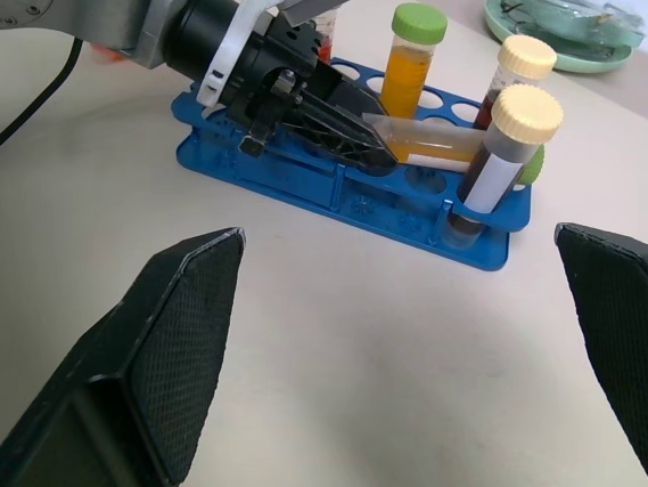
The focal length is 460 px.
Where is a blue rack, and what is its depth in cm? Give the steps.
Pixel: (287, 176)
Endpoints: (191, 131), (515, 231)
Span in the image = √((515 - 191)² + (231 - 131)²) = 339 px
True span ≈ 23.5 cm
Distance = focal length × true span / span in the image = 460 × 23.5 / 339 = 31.9 cm
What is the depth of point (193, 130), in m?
0.330
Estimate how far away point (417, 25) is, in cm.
27.2
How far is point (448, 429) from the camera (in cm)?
22.7
